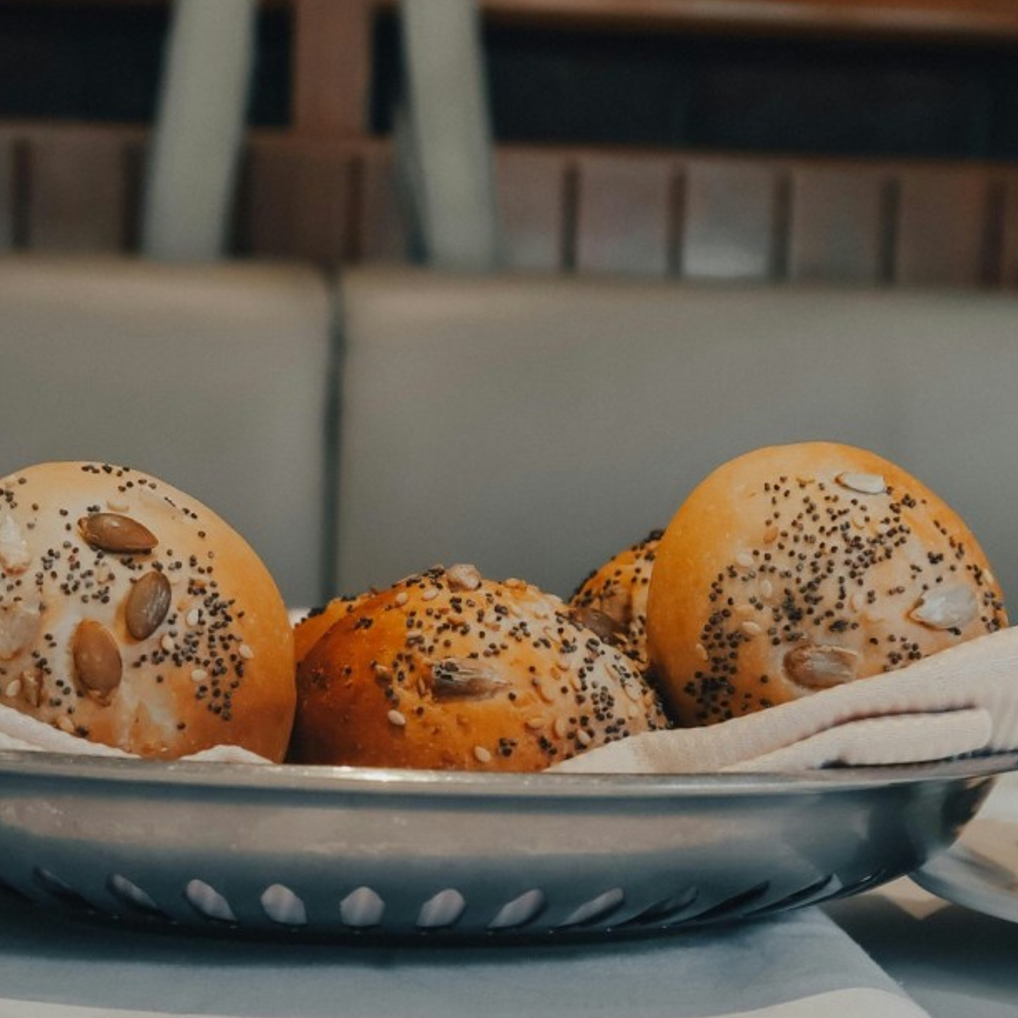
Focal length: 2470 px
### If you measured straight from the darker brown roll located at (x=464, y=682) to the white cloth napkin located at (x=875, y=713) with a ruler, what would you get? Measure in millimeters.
82

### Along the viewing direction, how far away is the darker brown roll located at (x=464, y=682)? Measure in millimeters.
497

